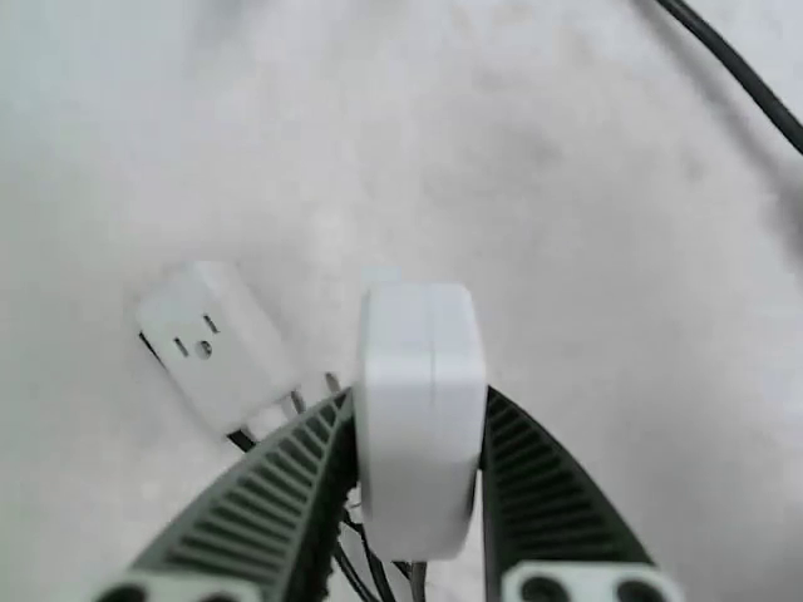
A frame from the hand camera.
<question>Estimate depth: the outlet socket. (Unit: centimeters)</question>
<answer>Approx. 17 cm.</answer>
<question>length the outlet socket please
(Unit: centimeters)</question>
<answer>Approx. 5 cm.</answer>
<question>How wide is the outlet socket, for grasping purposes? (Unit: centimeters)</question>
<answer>Approx. 3 cm.</answer>
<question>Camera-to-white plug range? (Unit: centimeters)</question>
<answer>Approx. 10 cm.</answer>
